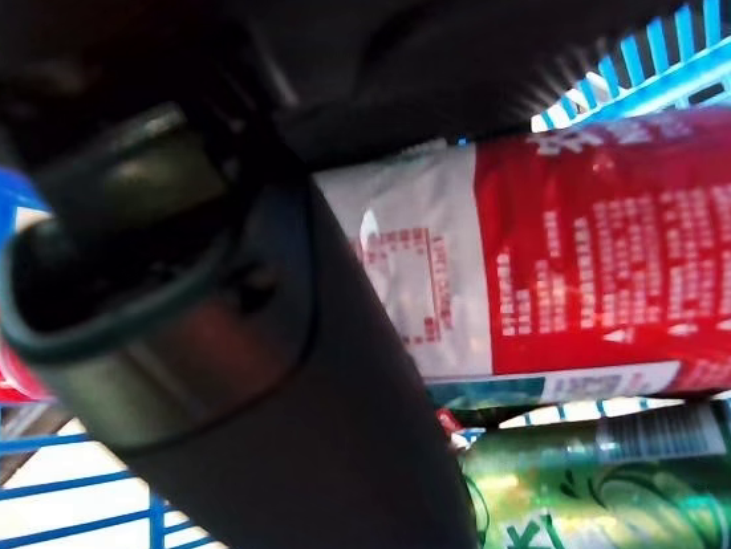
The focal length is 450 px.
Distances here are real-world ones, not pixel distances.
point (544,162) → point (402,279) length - 3.1 cm
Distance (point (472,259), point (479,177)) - 1.4 cm
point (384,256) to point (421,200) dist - 1.1 cm
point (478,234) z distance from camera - 7.5 cm
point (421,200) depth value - 7.7 cm
